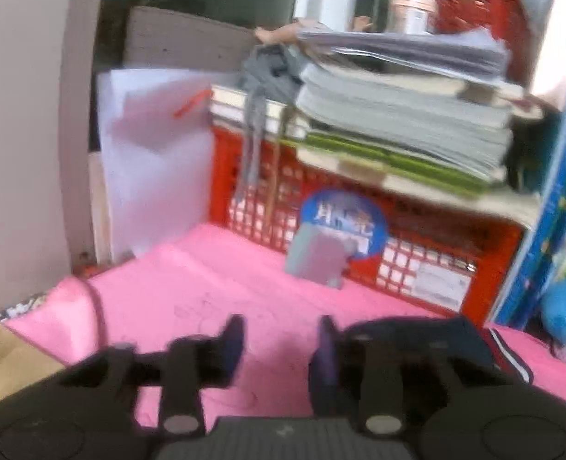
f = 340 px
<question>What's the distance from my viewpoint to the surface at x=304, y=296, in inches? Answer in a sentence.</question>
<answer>I'd estimate 12.9 in.</answer>
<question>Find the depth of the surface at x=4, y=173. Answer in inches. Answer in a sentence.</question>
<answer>It's about 8.4 in away.</answer>
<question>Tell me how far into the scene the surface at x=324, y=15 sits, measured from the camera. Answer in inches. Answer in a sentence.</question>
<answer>That's 20.6 in.</answer>
